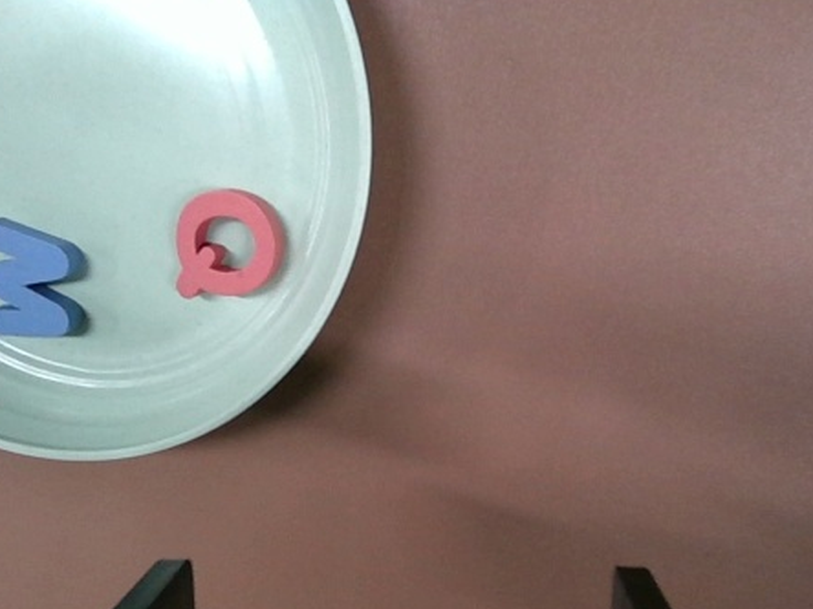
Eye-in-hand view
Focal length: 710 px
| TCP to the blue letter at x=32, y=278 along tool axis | 69 millimetres |
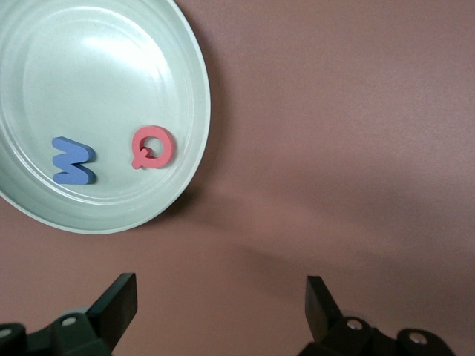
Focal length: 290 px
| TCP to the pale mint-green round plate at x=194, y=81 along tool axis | 52 millimetres |
